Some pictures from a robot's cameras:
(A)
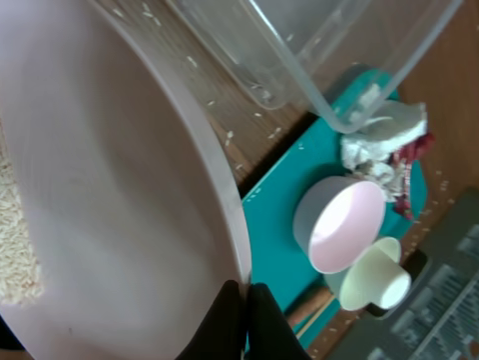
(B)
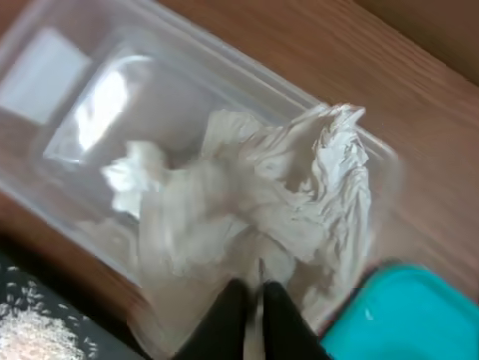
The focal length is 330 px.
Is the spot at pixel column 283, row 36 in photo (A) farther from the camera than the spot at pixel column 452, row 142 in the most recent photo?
no
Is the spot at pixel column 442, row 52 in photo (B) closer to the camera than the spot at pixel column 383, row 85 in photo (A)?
no
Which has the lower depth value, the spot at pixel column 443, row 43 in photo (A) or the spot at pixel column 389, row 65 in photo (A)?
the spot at pixel column 389, row 65 in photo (A)
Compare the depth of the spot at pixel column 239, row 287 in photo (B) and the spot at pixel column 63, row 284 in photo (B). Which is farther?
the spot at pixel column 63, row 284 in photo (B)
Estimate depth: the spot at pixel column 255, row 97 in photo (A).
0.298 metres
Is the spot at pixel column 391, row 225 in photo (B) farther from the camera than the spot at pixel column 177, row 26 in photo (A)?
yes
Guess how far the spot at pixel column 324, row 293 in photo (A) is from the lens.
0.447 metres
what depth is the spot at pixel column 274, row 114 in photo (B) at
0.340 metres
